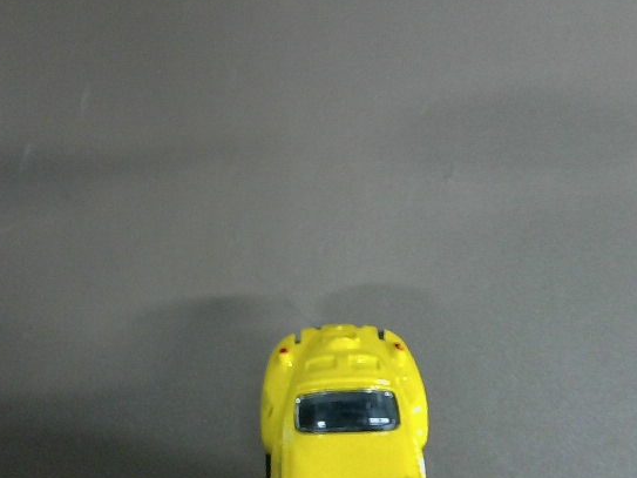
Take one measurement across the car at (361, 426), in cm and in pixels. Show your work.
Physical span ~ 4.3 cm
Opposite edges: (261, 426), (427, 426)
Apparent span = 427 - 261 = 166 px
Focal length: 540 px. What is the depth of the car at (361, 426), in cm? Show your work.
Distance from the camera = focal length * physical span / apparent span = 540 * 4.3 / 166 = 14.0 cm
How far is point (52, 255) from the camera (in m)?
0.210
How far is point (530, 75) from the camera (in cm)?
22.9
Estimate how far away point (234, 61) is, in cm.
22.6
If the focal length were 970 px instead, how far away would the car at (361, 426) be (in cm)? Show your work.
Distance from the camera = focal length * physical span / apparent span = 970 * 4.3 / 166 = 25.1 cm
